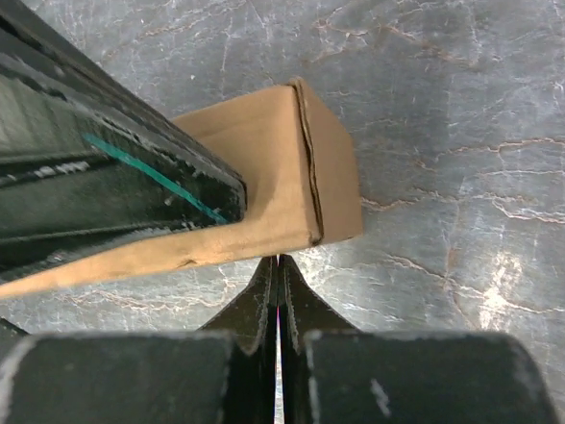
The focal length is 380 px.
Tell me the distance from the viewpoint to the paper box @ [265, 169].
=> About 109 mm.
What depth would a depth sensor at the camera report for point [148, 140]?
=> About 84 mm from the camera.
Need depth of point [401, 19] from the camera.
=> Depth: 187 mm.
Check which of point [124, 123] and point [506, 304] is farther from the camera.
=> That's point [506, 304].
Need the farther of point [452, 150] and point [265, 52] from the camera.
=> It would be point [265, 52].
